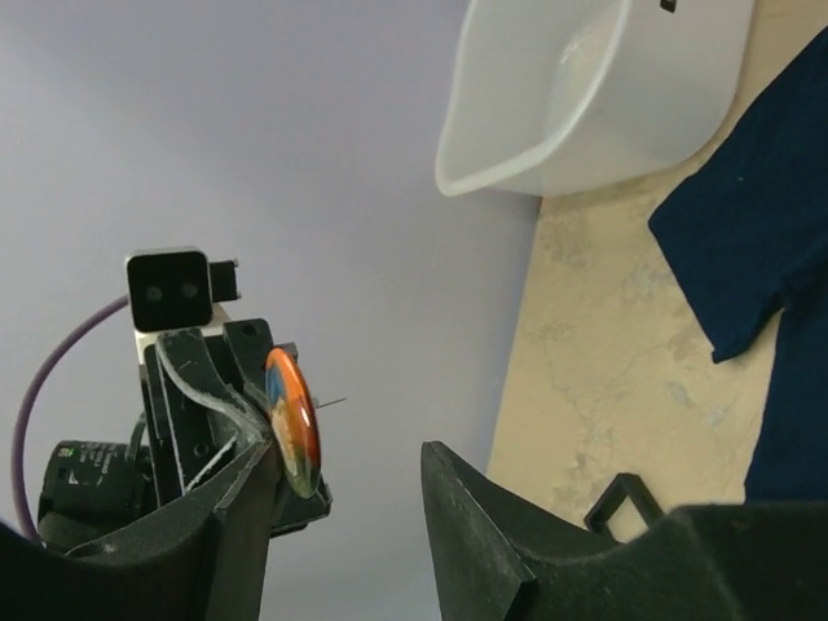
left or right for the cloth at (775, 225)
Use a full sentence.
Relative to my fingers, the cloth at (775, 225) is on my right.
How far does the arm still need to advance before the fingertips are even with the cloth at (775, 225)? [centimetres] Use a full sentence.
Along the gripper's pointing direction, the cloth at (775, 225) lies ahead of the fingertips by 26.1 centimetres.
